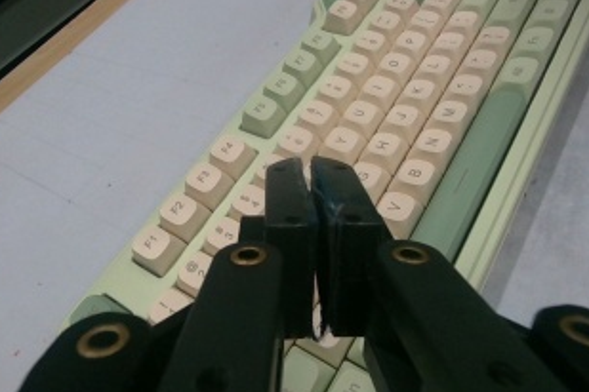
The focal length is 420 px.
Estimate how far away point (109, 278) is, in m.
0.183
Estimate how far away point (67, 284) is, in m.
0.228
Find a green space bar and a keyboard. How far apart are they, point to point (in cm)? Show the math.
Green space bar: pixel (454, 206), depth ≈ 16.2 cm
Keyboard: pixel (414, 92), depth ≈ 19.8 cm
Offset across the image ≈ 5.6 cm
Depth offset = 19.8 − 16.2 = 3.6 cm
Straight-line distance = √(offset across the image² + depth offset²) = √(5.6² + 3.6²) = 6.7 cm
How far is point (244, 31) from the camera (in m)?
0.324
